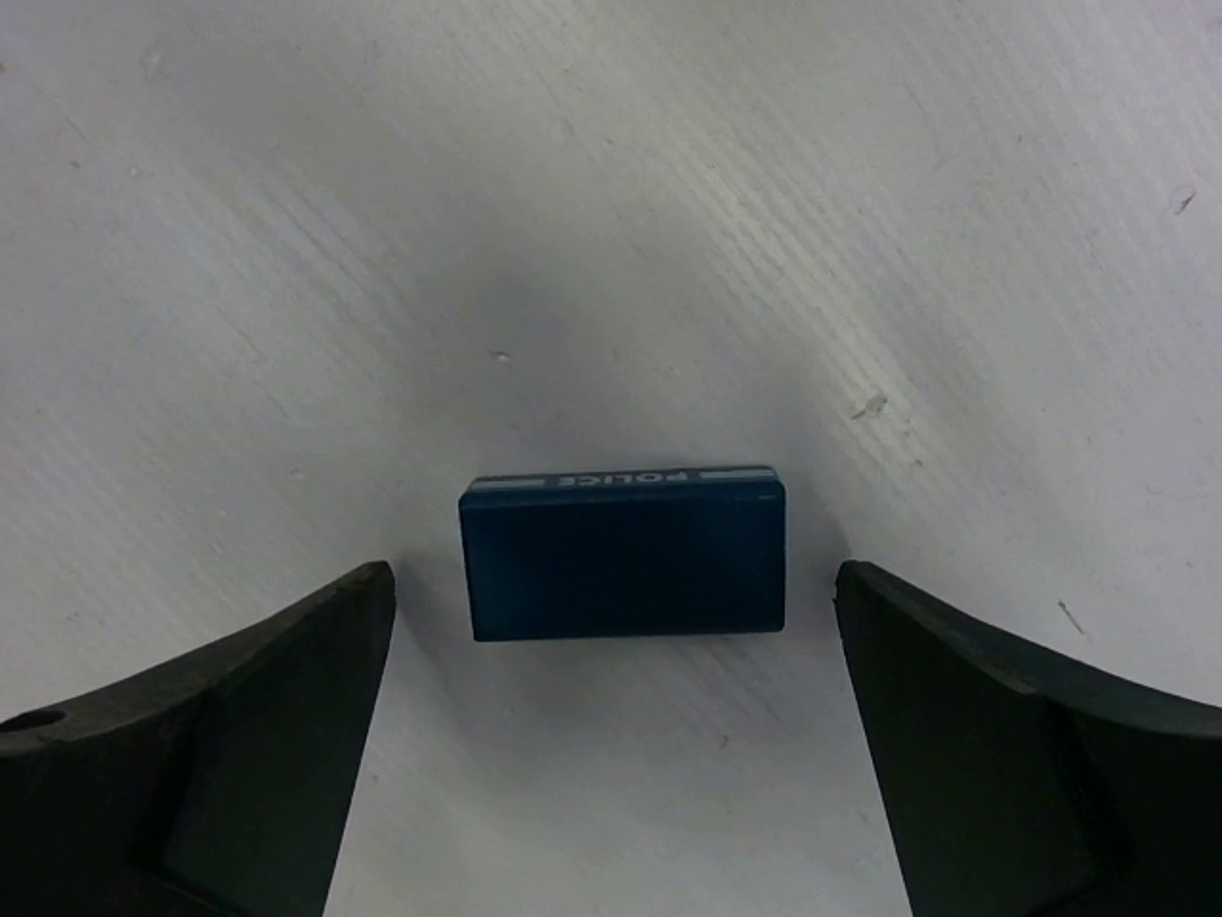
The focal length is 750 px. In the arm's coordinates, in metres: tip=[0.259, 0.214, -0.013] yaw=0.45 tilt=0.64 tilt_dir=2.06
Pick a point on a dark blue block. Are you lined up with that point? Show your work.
Dark blue block: at (625, 554)
Going straight down, the gripper lands at: (619, 560)
Error right in the image ~ 0.002 m
Error up in the image ~ 0.006 m
Image right, in the arm's axes = (cos(yaw), sin(yaw)) = (cos(0.45), sin(0.45)) = (0.900, 0.435)
Image up, in the arm's axes = (-sin(yaw), cos(yaw)) = (-0.435, 0.900)
Move = error right * image right + error up * image up = 0.002 * (0.900, 0.435) + 0.006 * (-0.435, 0.900) = (-0.001, 0.006) m
New position = tip + move = (0.259, 0.214) + (-0.001, 0.006) = (0.258, 0.220) m
Length of the move = sqrt((-0.001)**2 + 0.006**2) = 0.006 m
Lined up (within 0.02 m)? 0.006 < 0.02, so yes
